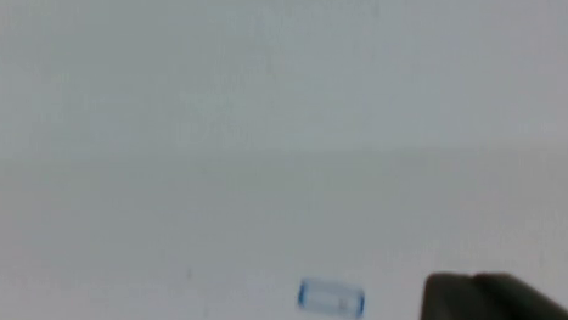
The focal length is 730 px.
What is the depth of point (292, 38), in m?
0.49
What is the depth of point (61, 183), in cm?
51.0
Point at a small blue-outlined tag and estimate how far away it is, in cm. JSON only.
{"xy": [332, 299], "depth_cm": 43.2}
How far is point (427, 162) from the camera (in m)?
0.51
